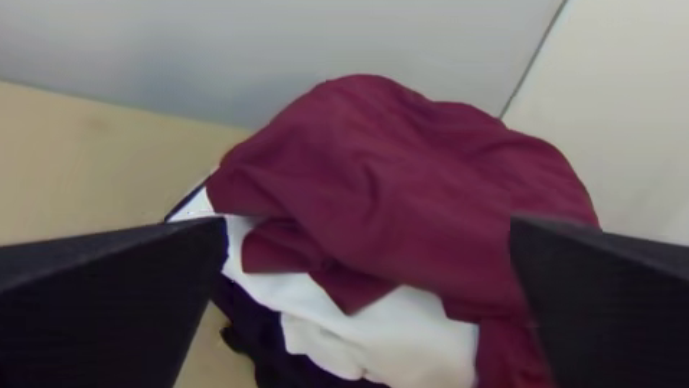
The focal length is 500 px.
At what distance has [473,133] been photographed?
34.9 cm

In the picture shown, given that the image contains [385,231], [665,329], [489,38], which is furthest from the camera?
[489,38]

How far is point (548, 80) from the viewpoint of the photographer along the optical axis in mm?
745

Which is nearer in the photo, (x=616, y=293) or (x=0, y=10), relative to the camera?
(x=616, y=293)

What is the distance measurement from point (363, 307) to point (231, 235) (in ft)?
0.30

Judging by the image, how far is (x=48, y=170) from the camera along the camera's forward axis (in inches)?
16.09

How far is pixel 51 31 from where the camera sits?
0.49m

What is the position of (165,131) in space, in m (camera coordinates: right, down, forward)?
(-0.196, -0.062, 0.514)

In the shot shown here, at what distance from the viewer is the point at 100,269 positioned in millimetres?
66

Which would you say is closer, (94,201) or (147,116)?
(94,201)

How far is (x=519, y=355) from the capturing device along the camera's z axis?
0.884 feet

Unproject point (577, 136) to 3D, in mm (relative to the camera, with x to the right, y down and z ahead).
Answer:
(444, -98, 871)

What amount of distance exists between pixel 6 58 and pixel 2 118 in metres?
0.12

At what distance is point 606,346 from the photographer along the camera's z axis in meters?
0.07

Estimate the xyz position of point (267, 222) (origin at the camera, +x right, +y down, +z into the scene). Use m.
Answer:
(-0.043, 0.017, 0.277)

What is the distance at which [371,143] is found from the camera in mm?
309

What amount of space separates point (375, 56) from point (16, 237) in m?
0.48

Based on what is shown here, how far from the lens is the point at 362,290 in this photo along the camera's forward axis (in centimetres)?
26.9

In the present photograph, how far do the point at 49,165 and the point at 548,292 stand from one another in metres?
0.46

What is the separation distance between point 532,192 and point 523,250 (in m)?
0.22

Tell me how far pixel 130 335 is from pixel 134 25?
533 mm

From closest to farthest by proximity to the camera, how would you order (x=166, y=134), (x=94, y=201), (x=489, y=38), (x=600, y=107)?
(x=94, y=201) < (x=166, y=134) < (x=489, y=38) < (x=600, y=107)

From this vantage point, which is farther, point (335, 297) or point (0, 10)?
point (0, 10)
